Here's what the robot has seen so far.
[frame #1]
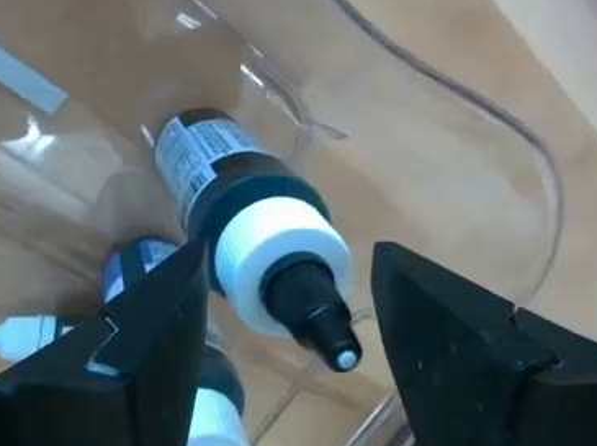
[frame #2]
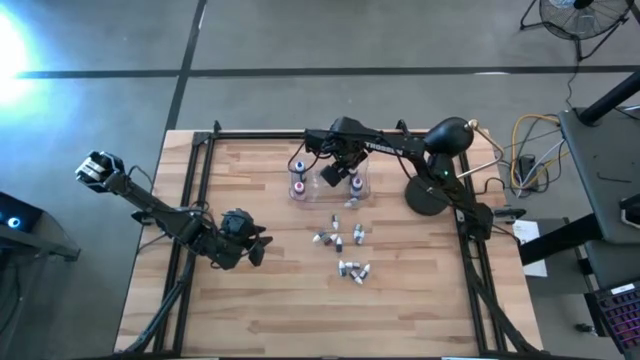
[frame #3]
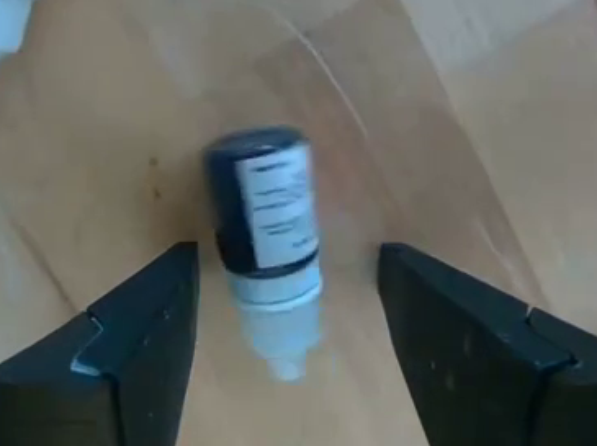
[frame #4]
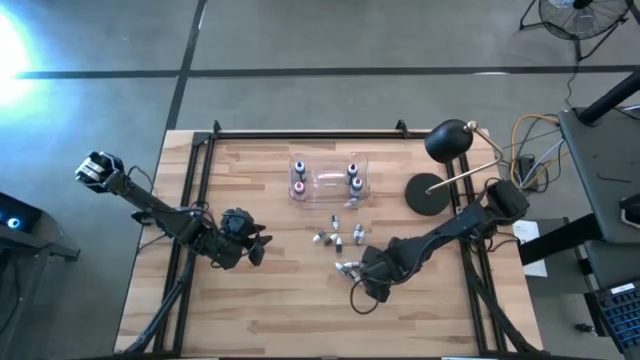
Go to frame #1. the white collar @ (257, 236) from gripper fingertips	1.2 centimetres
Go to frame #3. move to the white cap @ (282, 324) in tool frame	0.5 centimetres to the left / 0.4 centimetres down / 1.1 centimetres back
